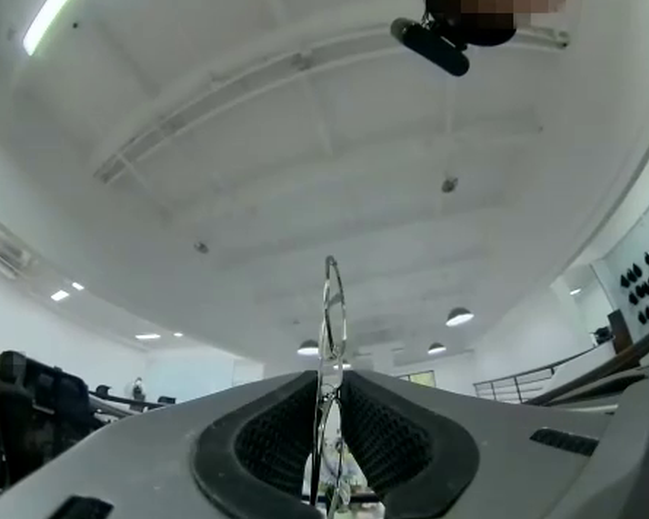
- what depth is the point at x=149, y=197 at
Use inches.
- 95.7 inches
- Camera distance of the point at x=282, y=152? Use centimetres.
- 222.0 centimetres
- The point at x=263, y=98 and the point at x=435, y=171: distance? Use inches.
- 83.3 inches
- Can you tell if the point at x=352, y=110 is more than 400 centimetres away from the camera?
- no
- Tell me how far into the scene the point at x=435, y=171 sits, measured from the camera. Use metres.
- 2.460 metres
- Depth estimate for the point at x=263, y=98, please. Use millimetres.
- 1745 millimetres
